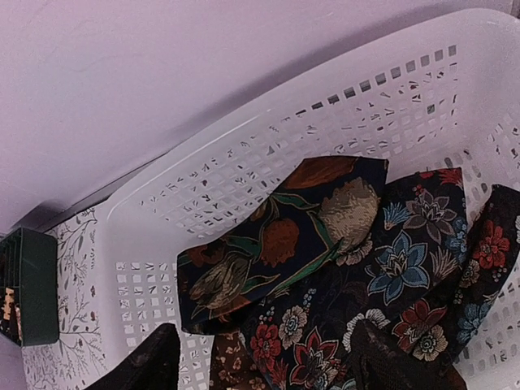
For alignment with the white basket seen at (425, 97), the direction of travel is right.
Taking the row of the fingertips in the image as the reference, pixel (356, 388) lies below it.
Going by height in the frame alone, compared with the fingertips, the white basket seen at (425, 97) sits higher.
